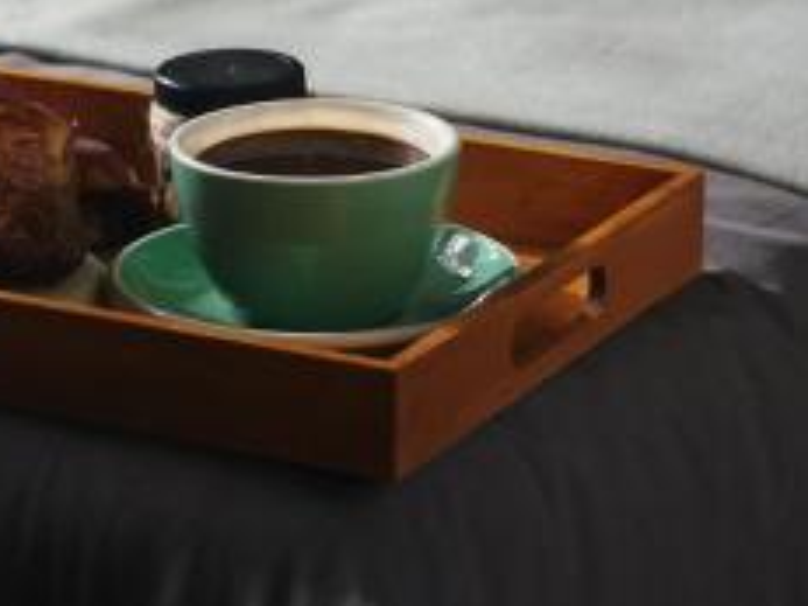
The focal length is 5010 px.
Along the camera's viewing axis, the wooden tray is 1.76 meters out.
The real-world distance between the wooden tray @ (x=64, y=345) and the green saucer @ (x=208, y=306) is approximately 0.08 meters.
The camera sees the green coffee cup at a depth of 1.76 meters.
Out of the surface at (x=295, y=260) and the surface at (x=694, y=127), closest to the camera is the surface at (x=295, y=260).
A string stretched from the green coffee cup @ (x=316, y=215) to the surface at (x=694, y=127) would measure 0.37 meters.
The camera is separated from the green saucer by 1.83 meters.
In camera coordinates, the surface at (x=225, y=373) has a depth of 1.73 meters.
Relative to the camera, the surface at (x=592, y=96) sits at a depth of 2.13 meters.
